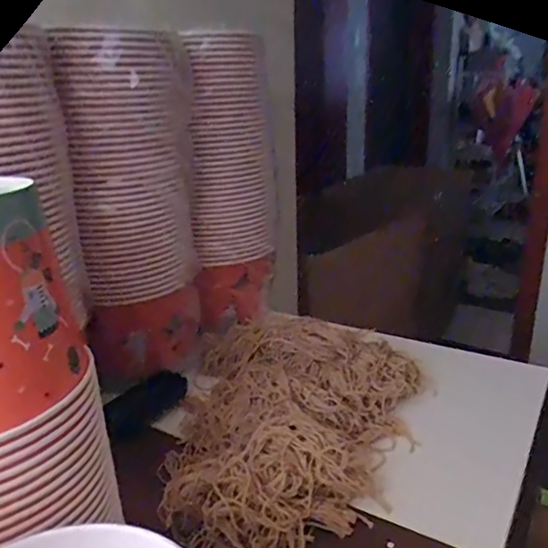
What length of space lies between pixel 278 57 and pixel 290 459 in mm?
525

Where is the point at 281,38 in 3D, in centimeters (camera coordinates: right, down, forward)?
(1.0, -30.3, 68.6)

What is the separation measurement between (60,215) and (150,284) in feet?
0.507

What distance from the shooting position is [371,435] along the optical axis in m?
0.572

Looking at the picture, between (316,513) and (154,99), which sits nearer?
(316,513)

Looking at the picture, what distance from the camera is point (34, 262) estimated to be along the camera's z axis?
0.321 m

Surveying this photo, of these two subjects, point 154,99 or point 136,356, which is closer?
point 154,99

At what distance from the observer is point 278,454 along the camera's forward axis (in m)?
0.489

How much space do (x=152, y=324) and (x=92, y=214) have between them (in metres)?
0.155

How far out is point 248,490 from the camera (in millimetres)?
448

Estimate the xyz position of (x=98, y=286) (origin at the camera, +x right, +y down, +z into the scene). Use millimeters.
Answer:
(-206, 14, 624)

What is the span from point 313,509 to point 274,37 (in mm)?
552

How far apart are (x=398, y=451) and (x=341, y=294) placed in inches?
13.57

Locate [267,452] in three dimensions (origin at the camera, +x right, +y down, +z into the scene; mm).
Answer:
(-6, 164, 491)

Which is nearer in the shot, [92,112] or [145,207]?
[92,112]

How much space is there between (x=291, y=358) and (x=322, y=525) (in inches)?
7.71

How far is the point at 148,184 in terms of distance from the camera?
0.581 metres

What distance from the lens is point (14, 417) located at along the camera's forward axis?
12.31 inches

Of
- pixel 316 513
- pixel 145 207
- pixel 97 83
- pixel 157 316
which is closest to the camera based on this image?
pixel 316 513

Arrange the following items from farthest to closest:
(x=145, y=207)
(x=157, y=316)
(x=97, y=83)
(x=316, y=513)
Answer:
1. (x=157, y=316)
2. (x=145, y=207)
3. (x=97, y=83)
4. (x=316, y=513)

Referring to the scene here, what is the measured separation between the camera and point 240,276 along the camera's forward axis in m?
0.765

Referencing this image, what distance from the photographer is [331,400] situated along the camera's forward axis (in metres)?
0.567
